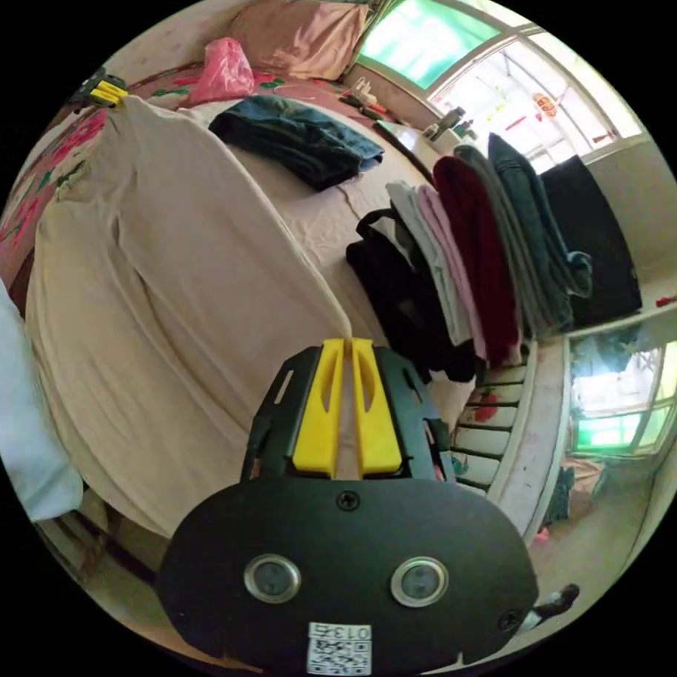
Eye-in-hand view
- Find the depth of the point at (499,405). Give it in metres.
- 0.797 m
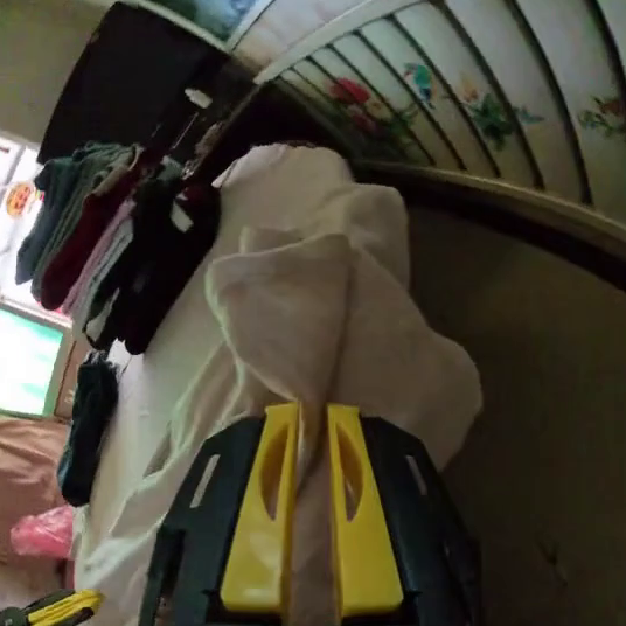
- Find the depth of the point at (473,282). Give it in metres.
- 1.192 m
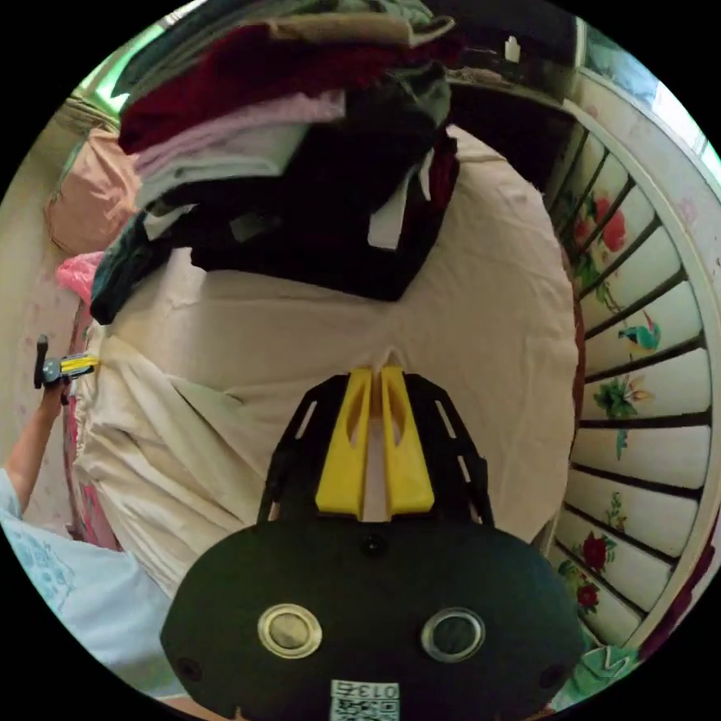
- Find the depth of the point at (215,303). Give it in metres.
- 0.313 m
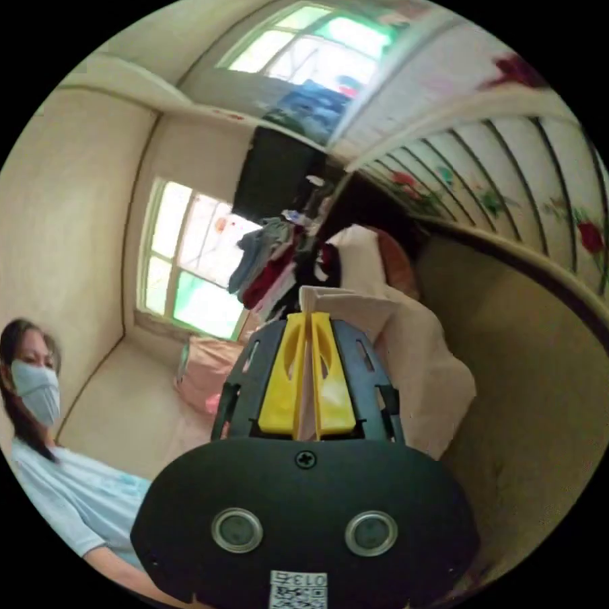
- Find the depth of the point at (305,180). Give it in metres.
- 1.362 m
